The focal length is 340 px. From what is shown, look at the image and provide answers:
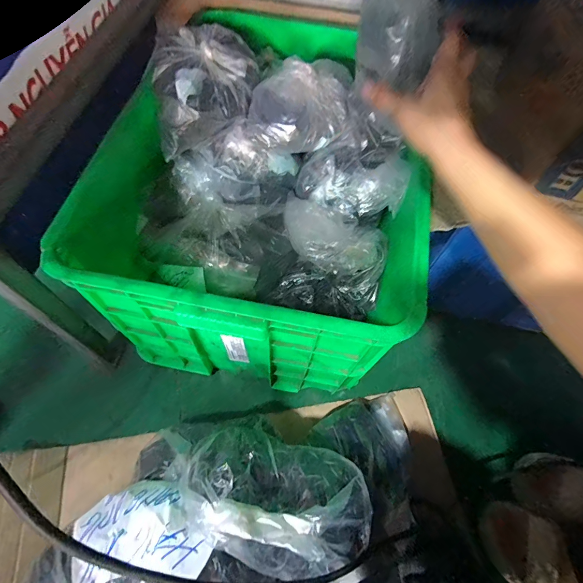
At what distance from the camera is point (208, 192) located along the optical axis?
1.757 feet

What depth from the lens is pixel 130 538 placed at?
0.366 metres

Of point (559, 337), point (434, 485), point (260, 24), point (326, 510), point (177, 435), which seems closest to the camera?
point (559, 337)

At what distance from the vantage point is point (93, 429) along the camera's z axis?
55.9 centimetres

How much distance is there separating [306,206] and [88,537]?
527 millimetres

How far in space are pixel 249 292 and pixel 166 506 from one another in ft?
1.000

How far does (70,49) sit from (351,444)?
0.636 m

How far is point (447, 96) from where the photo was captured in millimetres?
309

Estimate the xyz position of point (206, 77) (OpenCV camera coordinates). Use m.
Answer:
(-0.124, -0.312, 0.498)

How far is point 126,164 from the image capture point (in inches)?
19.14

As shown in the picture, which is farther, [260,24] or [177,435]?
[260,24]

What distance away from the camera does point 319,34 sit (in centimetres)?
61.6

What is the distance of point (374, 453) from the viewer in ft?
1.551

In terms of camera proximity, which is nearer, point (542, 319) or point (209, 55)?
point (542, 319)

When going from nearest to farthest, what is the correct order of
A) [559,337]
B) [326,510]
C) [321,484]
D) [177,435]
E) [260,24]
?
[559,337], [326,510], [321,484], [177,435], [260,24]

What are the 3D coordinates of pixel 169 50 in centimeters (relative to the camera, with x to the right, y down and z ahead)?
(-17.5, -34.6, 49.0)

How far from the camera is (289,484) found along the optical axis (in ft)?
1.289

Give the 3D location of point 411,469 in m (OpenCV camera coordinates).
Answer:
(0.185, 0.275, 0.525)

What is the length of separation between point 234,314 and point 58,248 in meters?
0.211

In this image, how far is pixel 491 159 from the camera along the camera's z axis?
11.27 inches

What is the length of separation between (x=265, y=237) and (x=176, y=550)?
1.348ft

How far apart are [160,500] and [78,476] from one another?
21.4 centimetres

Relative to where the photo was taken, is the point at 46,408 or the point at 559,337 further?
the point at 46,408
